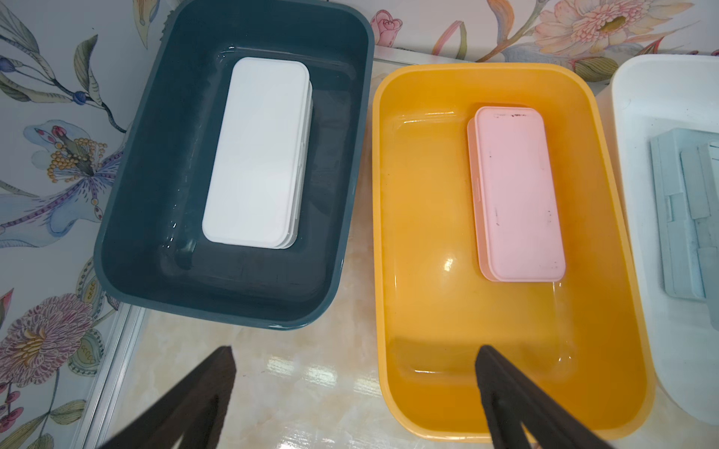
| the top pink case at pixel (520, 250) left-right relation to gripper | Right |
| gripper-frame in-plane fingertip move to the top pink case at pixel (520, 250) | Right by 18.4 cm; down by 6.9 cm |
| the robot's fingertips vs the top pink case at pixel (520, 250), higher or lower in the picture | Lower |
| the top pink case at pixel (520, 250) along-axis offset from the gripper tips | 17.5 cm |
